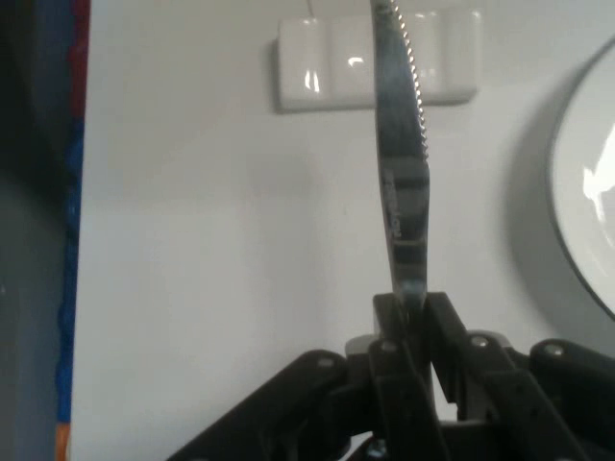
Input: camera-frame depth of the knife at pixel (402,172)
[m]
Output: 0.163 meters
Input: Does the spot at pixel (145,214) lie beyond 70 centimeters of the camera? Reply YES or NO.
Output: NO
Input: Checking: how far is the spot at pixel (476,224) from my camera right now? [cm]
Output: 30.2 centimeters
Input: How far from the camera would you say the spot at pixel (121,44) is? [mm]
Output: 332 millimeters
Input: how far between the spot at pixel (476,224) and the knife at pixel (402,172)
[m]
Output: 0.153 meters
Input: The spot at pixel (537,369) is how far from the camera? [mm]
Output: 135 millimeters
